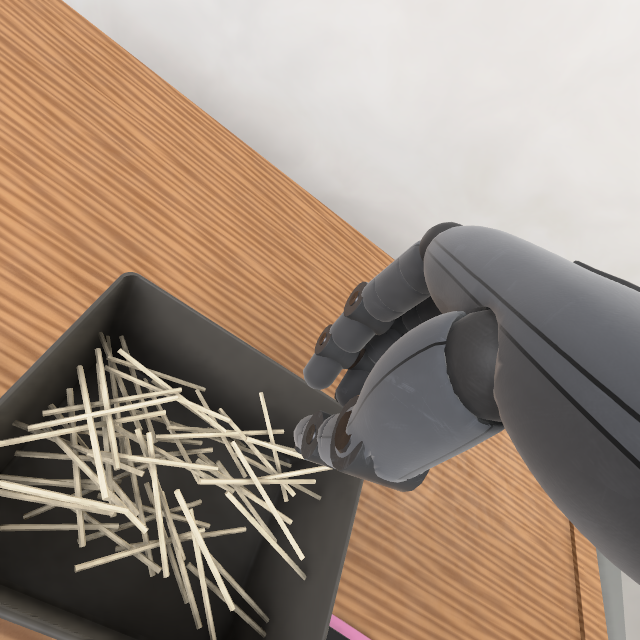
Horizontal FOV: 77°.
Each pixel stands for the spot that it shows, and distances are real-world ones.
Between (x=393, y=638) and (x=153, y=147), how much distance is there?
965 millimetres

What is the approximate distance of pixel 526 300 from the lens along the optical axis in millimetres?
76

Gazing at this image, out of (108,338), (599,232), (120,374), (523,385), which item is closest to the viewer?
(523,385)

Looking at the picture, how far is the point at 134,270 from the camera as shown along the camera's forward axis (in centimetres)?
65.8

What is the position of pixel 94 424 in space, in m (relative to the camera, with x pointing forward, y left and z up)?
(0.356, 0.202, -0.093)

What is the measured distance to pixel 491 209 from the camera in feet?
4.705

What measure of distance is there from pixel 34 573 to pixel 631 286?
585mm

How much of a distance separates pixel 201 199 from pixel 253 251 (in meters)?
0.146

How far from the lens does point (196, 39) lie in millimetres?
1325

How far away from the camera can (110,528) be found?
0.388 metres

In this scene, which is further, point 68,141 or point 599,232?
point 599,232

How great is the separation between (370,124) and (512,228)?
2.091 ft

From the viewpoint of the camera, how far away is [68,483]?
1.234ft

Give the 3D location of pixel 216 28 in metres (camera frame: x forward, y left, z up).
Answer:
(1.283, 0.334, 0.940)

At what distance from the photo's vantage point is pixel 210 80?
1409 millimetres

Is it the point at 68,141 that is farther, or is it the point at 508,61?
the point at 508,61

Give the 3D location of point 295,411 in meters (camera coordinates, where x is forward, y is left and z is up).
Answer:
(0.524, 0.032, -0.121)

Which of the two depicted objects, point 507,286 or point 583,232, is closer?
point 507,286

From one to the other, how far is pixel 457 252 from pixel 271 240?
0.778m

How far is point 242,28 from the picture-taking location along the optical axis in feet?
4.134

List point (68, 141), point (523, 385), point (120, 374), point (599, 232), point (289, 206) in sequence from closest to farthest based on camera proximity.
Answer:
1. point (523, 385)
2. point (120, 374)
3. point (68, 141)
4. point (289, 206)
5. point (599, 232)

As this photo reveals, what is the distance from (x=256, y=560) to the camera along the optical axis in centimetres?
54.7

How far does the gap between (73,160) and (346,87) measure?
3.031 ft
